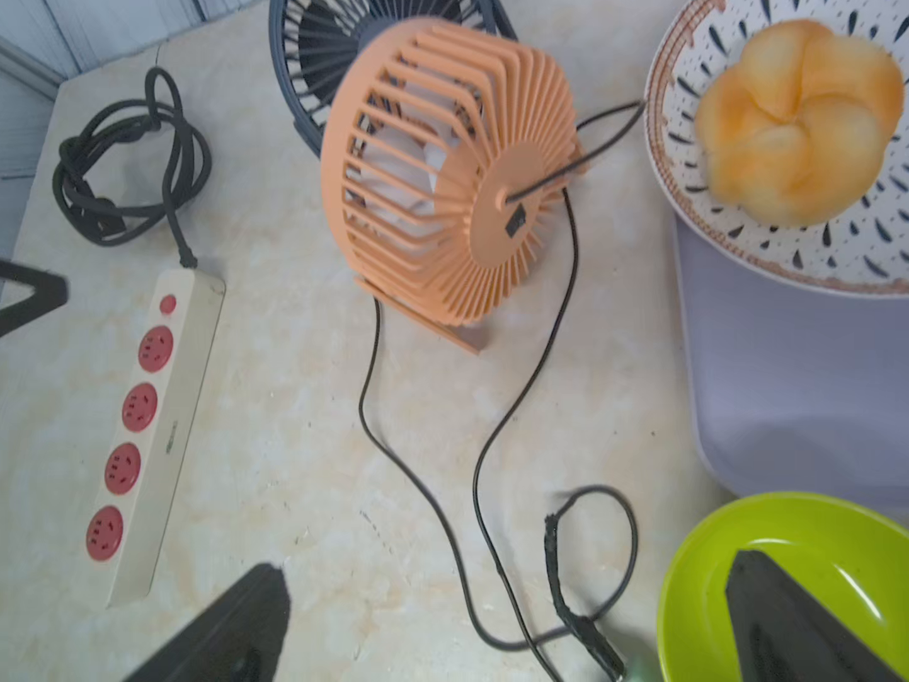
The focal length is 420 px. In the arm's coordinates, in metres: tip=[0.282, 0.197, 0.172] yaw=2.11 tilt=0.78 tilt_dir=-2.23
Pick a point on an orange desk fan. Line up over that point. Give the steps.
Orange desk fan: pixel (449, 176)
Going straight down, the gripper lands at: (583, 498)
Offset right in the picture ≈ -0.029 m
Offset up in the picture ≈ 0.119 m
Picture right, in the arm's axes = (cos(yaw), sin(yaw)) = (cos(2.11), sin(2.11)) = (-0.513, 0.858)
Picture up, in the arm's axes = (-sin(yaw), cos(yaw)) = (-0.858, -0.513)
Move = offset right × picture right + offset up × picture up = -0.029 × (-0.513, 0.858) + 0.119 × (-0.858, -0.513) = (-0.087, -0.086) m
Target = tip + move = (0.282, 0.197) + (-0.087, -0.086) = (0.195, 0.111) m
Distance to move = √((-0.087)² + (-0.086)²) = 0.122 m
Lined up before the move (within 0.02 m)? 0.122 ≥ 0.02, so no
